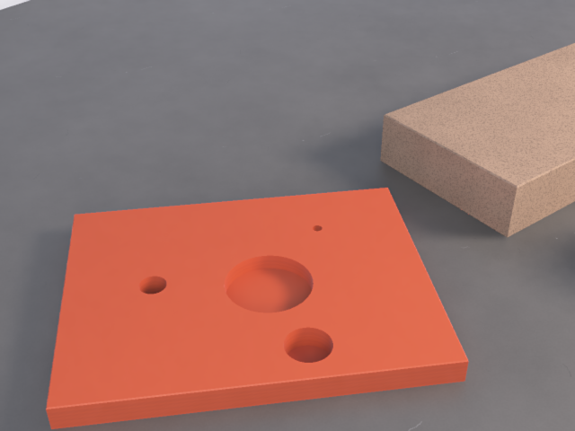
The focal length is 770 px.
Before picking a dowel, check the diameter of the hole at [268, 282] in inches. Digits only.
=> 2
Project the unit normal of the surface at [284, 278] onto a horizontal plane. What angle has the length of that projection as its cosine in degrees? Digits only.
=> 90
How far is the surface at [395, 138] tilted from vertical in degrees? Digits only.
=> 0
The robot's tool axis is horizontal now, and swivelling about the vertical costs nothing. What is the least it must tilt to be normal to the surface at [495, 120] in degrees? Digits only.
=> 90
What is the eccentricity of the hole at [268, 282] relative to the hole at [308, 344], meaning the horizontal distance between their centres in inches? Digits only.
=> 2
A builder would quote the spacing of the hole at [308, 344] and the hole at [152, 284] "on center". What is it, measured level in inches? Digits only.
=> 4
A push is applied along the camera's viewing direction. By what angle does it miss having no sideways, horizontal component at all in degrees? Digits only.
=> 55
